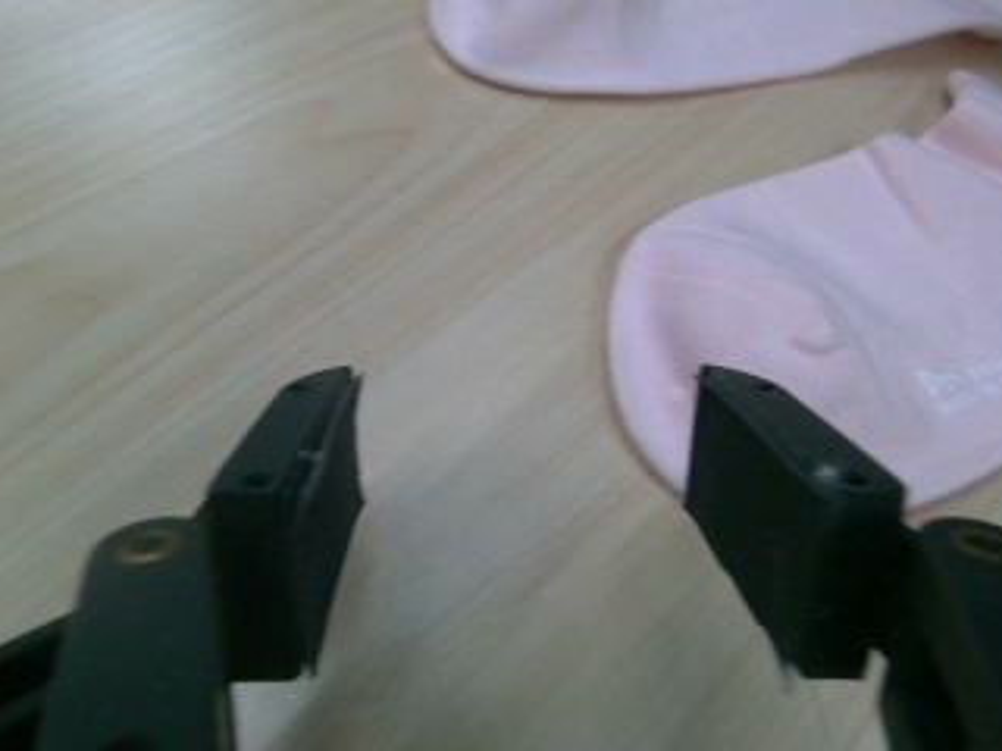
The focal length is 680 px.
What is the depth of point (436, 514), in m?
0.13
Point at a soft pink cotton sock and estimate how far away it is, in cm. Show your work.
Pixel: (897, 276)
Endpoints: (818, 166), (973, 480)
Apparent span = √((973 - 818)² + (480 - 166)²) = 350 px
Real span ≈ 8.6 cm
Distance from the camera = focal length × real span / apparent span = 680 × 8.6 / 350 = 16.7 cm
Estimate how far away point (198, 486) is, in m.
0.12
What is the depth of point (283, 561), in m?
0.07
